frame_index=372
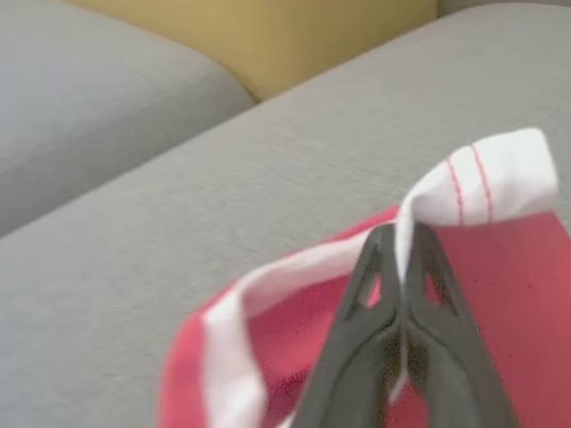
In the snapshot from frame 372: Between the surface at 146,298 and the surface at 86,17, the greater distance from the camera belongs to the surface at 86,17.
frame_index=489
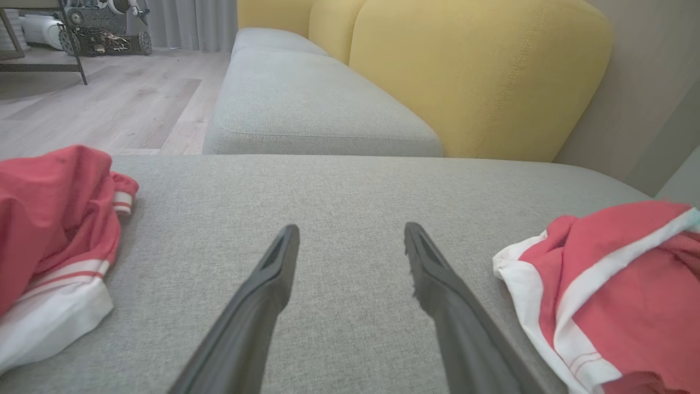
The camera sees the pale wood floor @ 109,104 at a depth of 135.2 cm.
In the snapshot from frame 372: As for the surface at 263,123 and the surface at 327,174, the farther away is the surface at 263,123.
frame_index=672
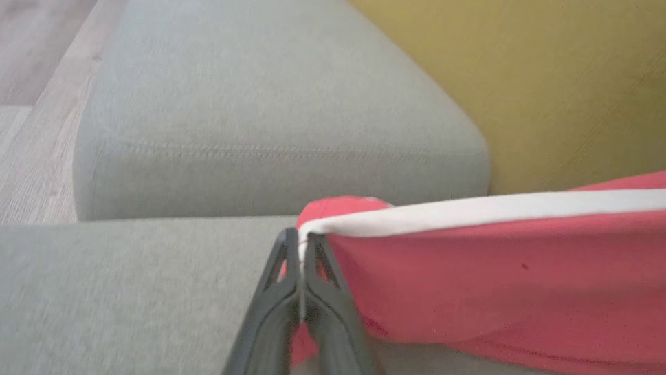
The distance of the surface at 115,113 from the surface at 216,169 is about 12.3 cm.
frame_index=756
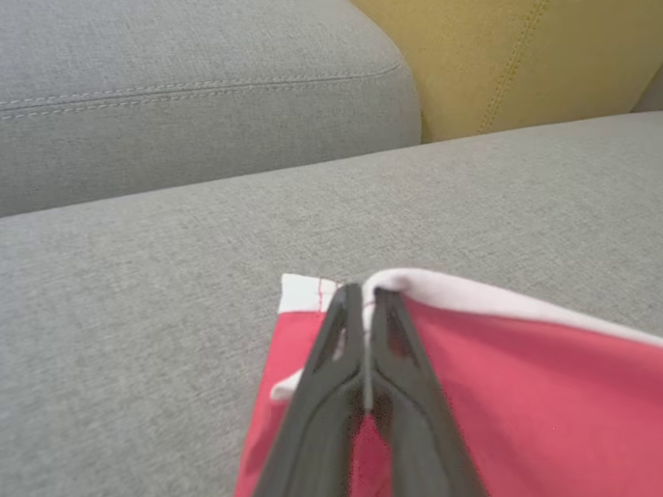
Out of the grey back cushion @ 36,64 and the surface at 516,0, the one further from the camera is the surface at 516,0.
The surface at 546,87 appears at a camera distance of 48.8 cm.
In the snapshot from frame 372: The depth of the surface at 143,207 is 34.8 cm.
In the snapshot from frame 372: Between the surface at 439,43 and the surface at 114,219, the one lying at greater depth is the surface at 439,43.
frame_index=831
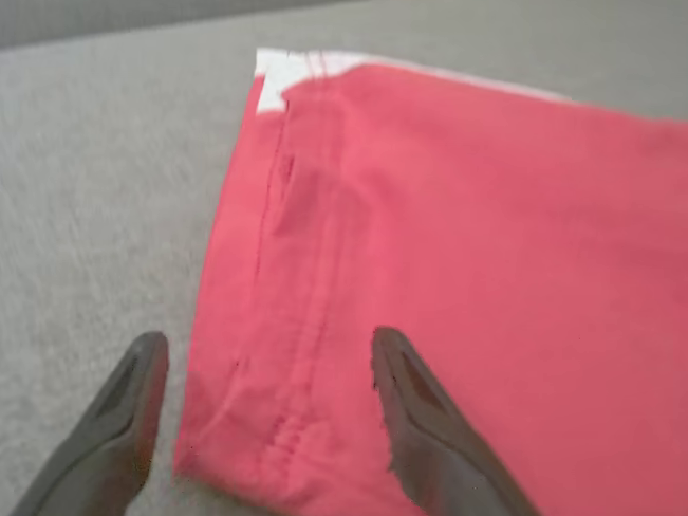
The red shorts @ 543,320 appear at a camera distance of 12.8 cm.
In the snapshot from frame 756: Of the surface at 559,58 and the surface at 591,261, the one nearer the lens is the surface at 591,261.
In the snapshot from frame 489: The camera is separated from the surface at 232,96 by 63.8 cm.
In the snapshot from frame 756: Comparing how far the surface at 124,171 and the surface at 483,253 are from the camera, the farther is the surface at 124,171.
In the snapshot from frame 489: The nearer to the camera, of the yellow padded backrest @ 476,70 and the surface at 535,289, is the surface at 535,289.
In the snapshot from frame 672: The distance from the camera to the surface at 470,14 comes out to 62.8 cm.
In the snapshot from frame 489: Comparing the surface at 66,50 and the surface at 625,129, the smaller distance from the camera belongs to the surface at 625,129.
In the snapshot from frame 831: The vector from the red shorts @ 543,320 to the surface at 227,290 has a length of 7.5 cm.
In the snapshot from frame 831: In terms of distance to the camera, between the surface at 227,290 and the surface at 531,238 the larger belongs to the surface at 531,238.
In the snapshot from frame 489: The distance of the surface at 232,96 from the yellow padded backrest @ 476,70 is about 58.7 cm.
